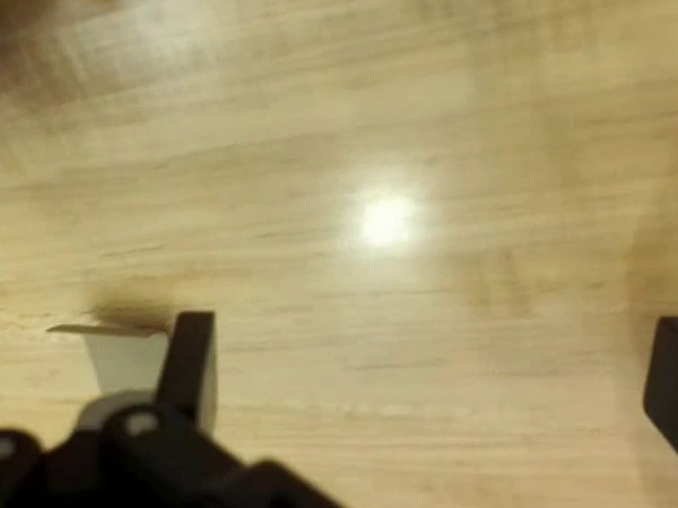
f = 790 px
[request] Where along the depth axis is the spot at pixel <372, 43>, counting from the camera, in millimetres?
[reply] 240 millimetres
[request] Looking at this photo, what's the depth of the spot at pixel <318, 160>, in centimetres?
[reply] 26.6 centimetres
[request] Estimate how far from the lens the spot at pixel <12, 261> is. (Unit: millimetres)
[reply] 339 millimetres
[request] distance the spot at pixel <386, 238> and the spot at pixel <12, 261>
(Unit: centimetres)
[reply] 17.2 centimetres
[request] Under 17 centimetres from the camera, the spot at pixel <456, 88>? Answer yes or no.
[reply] no
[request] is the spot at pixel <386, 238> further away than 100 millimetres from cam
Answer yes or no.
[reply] yes
